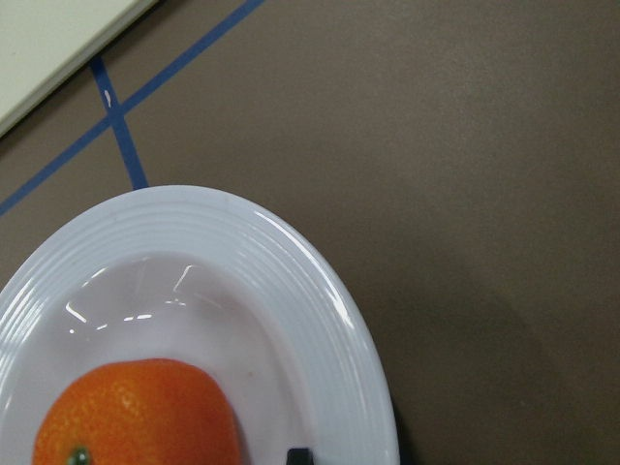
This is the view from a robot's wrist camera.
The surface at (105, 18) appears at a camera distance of 0.31 metres.
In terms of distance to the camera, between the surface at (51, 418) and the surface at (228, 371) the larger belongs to the surface at (228, 371).
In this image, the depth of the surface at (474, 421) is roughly 0.16 metres.
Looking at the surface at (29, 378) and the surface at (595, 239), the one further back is the surface at (29, 378).
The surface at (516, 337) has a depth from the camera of 0.16 metres.
